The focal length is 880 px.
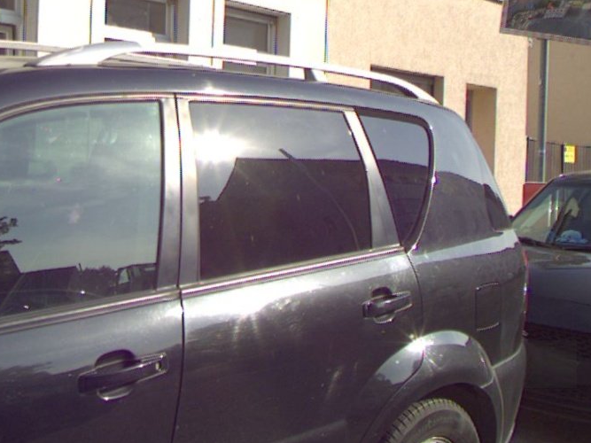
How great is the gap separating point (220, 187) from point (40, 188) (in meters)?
0.53

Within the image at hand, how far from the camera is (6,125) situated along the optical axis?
1883 mm

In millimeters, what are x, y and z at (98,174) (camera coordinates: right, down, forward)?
(-466, -105, 2050)

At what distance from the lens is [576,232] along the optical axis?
6.27m

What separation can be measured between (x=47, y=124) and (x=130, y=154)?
303 millimetres

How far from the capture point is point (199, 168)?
229 centimetres

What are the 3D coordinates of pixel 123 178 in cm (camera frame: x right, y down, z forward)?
(-42, -10, 215)

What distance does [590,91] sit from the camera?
19.8 metres

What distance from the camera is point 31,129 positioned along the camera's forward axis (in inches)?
72.2

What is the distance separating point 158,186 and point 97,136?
20 cm

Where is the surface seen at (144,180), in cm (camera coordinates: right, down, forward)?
(-38, -10, 222)

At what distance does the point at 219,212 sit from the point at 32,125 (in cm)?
68

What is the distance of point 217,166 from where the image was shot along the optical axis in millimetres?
2302

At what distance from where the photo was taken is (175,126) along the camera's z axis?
223 cm

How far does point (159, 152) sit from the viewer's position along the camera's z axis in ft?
7.37

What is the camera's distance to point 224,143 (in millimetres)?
2393
